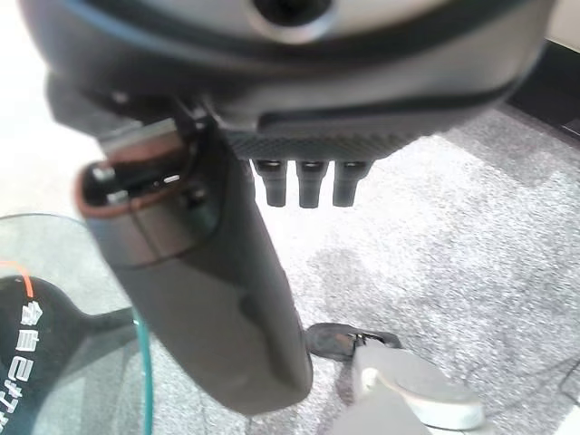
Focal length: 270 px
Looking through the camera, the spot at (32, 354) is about 31.0 centimetres away.
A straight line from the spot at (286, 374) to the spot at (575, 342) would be 68.9 centimetres long.
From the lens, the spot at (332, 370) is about 55.8 centimetres away.
